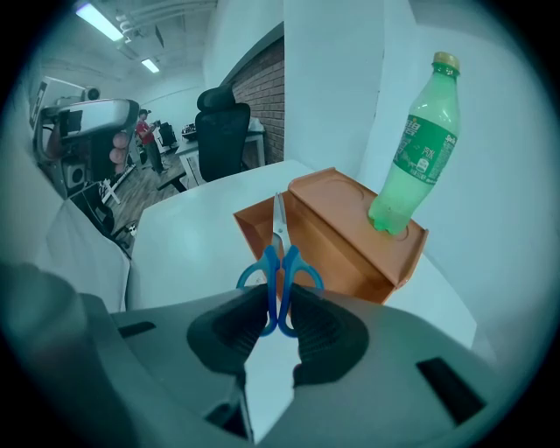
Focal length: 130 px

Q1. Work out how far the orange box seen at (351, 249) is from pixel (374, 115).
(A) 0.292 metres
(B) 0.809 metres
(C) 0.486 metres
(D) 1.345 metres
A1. (A)

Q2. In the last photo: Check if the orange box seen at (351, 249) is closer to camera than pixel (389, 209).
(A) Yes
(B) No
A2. (B)

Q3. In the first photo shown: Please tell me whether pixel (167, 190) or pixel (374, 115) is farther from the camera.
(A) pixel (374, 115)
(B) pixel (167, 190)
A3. (B)

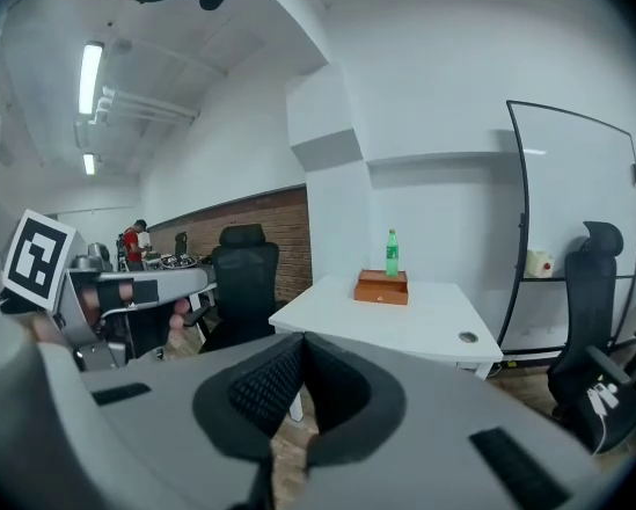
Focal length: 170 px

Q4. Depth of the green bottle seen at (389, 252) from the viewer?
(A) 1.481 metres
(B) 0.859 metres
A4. (B)

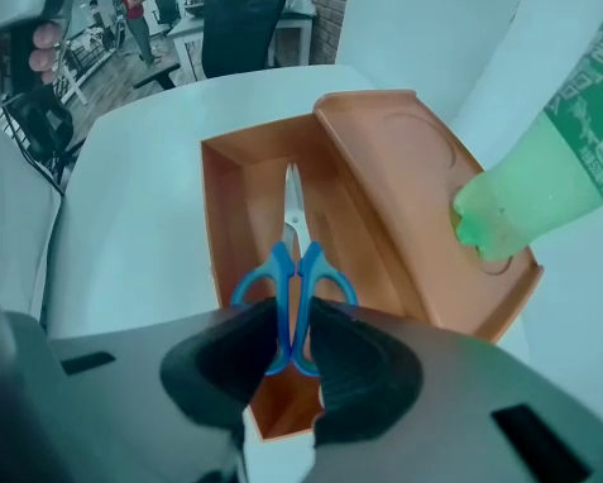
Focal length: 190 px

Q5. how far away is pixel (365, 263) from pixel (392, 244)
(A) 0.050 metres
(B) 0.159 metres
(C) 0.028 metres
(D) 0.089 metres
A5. (A)

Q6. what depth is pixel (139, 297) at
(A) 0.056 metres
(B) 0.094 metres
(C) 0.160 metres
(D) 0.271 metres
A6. (C)

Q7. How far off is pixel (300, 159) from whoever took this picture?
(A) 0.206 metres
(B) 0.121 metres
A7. (A)

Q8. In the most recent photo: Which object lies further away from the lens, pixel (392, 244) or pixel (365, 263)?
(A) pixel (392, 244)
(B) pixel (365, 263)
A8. (B)

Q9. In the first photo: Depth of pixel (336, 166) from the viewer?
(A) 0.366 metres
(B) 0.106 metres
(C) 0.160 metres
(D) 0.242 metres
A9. (A)

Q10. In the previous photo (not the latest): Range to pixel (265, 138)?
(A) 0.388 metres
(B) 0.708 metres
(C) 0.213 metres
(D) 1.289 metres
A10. (D)

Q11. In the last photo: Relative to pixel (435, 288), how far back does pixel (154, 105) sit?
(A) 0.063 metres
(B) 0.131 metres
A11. (B)

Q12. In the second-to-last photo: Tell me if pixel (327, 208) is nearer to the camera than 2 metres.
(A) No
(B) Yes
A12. (B)

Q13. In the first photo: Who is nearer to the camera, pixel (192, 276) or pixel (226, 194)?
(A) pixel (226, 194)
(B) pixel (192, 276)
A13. (B)

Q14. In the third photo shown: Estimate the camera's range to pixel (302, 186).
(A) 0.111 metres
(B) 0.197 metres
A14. (B)

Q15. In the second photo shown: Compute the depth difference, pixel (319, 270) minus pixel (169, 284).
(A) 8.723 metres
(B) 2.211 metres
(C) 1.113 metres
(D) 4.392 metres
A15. (C)

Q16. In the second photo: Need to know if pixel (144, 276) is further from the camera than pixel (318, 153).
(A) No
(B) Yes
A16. (A)

